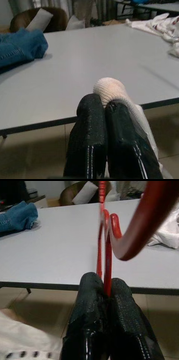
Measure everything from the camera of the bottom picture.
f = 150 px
In terms of distance to the camera, between point <2, 260> and point <160, 234> the larger belongs to point <2, 260>.
As for point <143, 264> and point <84, 277>, the farther away is point <143, 264>.
The camera's distance to point <39, 278> comes out to 30.6 cm.
Point <26, 266> sits 35.0 cm from the camera.
Going straight from point <84, 277> to point <177, 251> covers 29.9 cm.
